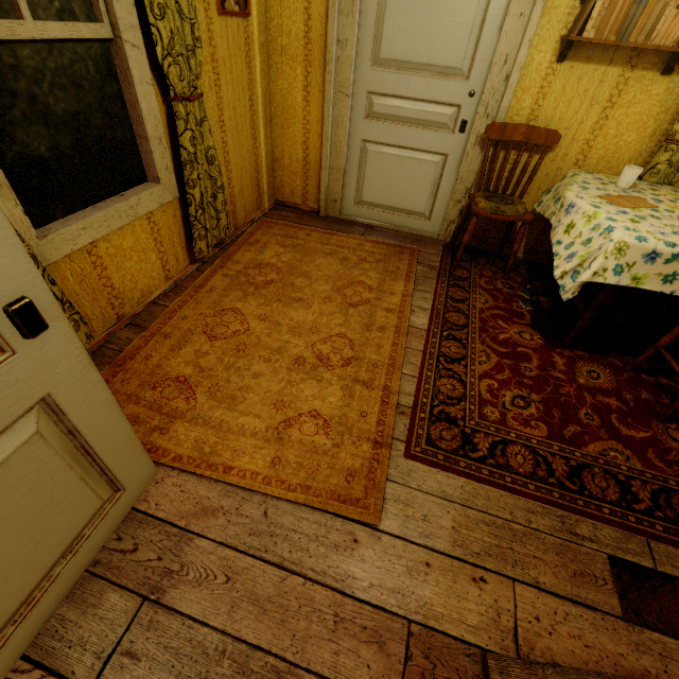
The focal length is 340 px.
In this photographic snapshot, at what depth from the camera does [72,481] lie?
109 centimetres

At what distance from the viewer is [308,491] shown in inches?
60.4

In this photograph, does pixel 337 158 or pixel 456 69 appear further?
pixel 337 158

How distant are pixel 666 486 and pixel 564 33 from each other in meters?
2.95

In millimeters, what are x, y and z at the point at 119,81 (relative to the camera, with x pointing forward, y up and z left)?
(1864, 1419, 1209)

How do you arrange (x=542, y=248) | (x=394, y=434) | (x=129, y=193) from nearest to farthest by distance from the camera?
1. (x=394, y=434)
2. (x=129, y=193)
3. (x=542, y=248)

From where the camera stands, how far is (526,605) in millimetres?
1308

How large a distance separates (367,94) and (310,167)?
32.5 inches

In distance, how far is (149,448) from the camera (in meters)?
1.62

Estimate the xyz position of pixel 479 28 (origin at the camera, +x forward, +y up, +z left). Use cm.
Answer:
(253, 232, -104)

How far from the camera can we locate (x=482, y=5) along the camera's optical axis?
2.44 metres

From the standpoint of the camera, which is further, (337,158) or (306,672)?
(337,158)

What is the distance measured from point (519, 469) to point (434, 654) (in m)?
0.90

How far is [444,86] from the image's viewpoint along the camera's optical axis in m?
2.79

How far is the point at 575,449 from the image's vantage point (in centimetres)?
182

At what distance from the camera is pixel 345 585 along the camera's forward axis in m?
1.30

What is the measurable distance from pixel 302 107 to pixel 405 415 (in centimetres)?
295

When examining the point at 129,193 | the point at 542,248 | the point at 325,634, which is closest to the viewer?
the point at 325,634

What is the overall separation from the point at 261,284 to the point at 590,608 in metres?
2.55

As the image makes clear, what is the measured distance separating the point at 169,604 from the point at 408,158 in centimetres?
355

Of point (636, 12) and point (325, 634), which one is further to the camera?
point (636, 12)

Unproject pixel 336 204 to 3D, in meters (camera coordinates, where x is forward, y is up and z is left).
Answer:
(3.64, 1.45, 0.03)

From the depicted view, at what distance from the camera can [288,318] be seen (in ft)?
7.87
